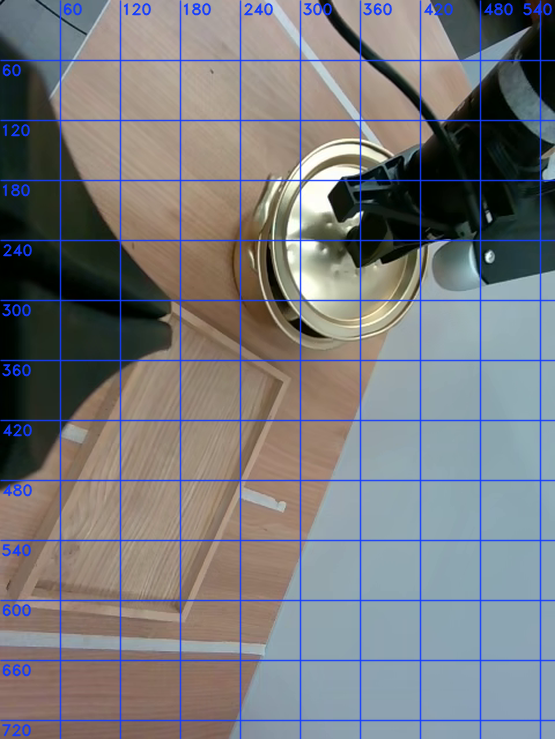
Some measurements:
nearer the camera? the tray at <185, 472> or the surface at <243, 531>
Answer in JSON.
{"estimate": "tray at <185, 472>"}

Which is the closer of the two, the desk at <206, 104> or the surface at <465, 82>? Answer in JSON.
{"estimate": "desk at <206, 104>"}

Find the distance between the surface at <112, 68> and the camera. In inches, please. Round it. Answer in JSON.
{"estimate_in": 14}

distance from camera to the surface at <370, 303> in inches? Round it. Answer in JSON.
{"estimate_in": 16}

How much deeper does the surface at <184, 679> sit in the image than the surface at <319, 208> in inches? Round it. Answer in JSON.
{"estimate_in": 3}

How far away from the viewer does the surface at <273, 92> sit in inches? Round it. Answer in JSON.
{"estimate_in": 17}

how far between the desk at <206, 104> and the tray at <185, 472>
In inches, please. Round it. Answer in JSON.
{"estimate_in": 13}

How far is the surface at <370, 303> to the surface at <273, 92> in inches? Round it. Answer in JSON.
{"estimate_in": 9}

